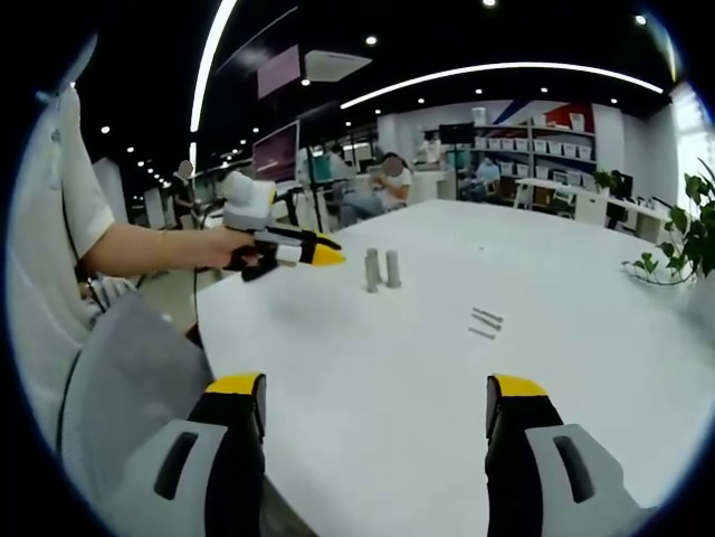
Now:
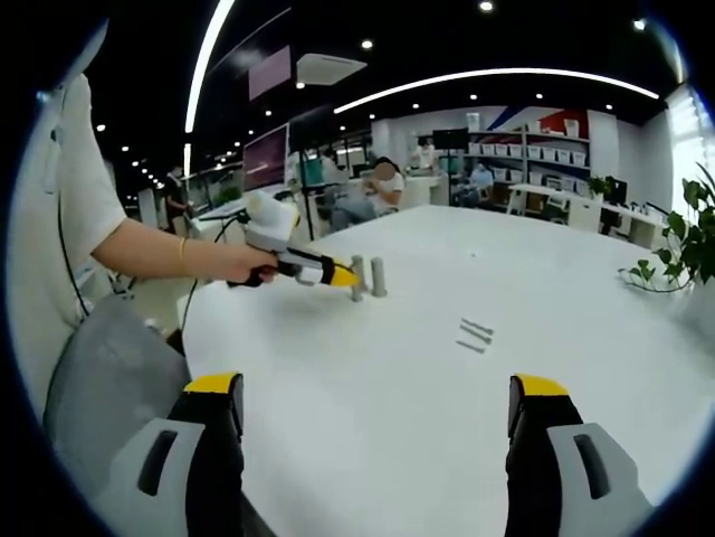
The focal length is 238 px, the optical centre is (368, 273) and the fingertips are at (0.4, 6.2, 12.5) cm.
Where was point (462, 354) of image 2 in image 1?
[473, 341]
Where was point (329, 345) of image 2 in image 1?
[343, 333]
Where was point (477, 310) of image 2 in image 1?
[485, 300]
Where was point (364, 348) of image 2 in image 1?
[379, 336]
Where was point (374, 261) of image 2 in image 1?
[389, 254]
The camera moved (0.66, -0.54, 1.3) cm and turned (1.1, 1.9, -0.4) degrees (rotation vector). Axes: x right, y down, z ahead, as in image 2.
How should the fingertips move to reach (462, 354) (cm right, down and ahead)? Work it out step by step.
In image 1: (473, 341)
Lens distortion: small
Without the rotation = (473, 341) rotated by (-1.1, -1.9, 0.4) degrees = (464, 346)
Parallax in y = 346 - 354 = -8 px, too small to triangulate
Depth ≈ 25.8 cm
Right of the camera ≈ 11.2 cm
Down from the camera ≈ 9.7 cm
From the fingertips = (right, down, depth) - fingertips = (11.2, 9.7, 25.8) - (0.4, 6.2, 12.5) = (10.8, 3.5, 13.3) cm
Between the fingers? no
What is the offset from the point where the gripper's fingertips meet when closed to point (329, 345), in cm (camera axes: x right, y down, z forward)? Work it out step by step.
In image 1: (343, 333)
Lens distortion: small
Without the rotation = (343, 333) rotated by (-1.1, -1.9, 0.4) degrees = (334, 338)
Parallax in y = 338 - 345 = -7 px, too small to triangulate
Depth ≈ 30.0 cm
Right of the camera ≈ -5.2 cm
Down from the camera ≈ 9.4 cm
From the fingertips = (right, down, depth) - fingertips = (-5.2, 9.4, 30.0) - (0.4, 6.2, 12.5) = (-5.6, 3.2, 17.5) cm
Between the fingers? no
